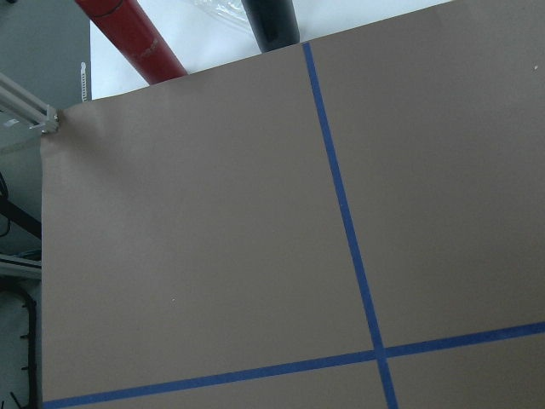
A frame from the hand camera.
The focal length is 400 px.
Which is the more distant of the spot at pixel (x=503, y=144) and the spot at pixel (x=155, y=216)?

the spot at pixel (x=155, y=216)

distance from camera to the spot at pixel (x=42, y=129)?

around 50.4 cm

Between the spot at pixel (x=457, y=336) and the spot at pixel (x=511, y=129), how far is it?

around 21.0 cm

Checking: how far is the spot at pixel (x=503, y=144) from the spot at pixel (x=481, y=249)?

around 11.0 cm

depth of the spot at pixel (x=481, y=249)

around 36.6 cm

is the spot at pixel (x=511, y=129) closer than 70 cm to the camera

yes

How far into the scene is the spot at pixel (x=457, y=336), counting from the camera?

around 34.7 cm

